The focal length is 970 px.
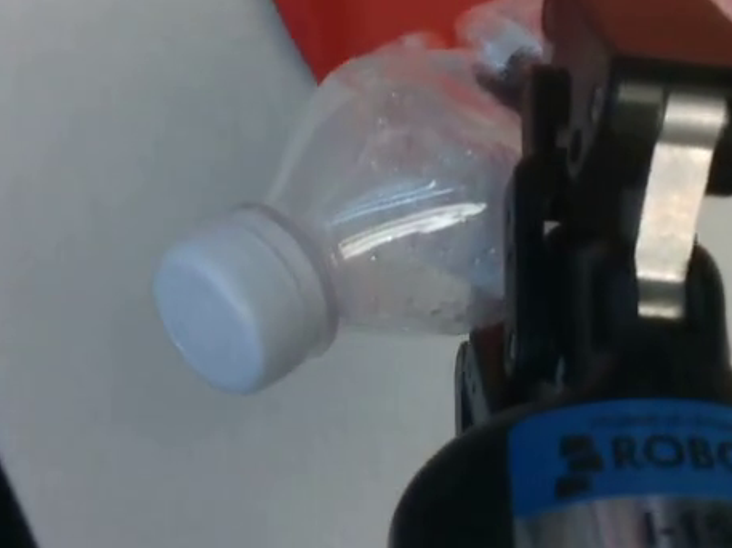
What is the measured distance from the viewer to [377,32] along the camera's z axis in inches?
16.90

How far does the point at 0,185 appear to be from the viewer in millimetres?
495

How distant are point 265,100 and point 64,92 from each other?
0.093m

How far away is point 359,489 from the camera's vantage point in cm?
59.2

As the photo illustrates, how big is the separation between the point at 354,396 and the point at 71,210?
18.1cm

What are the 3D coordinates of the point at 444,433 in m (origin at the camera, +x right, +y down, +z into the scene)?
(0.045, 0.092, 0.560)

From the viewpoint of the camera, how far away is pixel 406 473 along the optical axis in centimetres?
58.0

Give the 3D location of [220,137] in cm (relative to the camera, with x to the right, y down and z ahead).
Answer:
(-6.9, -6.5, 47.0)

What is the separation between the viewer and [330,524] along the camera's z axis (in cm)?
61.0

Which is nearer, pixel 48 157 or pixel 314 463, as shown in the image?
pixel 48 157

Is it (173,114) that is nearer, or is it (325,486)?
(173,114)

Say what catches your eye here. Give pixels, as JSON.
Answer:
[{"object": "bottle", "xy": [390, 228]}]

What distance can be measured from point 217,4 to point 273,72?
3.8 centimetres

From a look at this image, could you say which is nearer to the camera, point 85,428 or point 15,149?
point 15,149

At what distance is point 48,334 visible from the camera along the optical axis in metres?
0.545

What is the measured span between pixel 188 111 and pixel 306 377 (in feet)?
0.542

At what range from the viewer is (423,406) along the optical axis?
0.552 meters

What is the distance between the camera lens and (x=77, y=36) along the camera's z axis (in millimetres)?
449
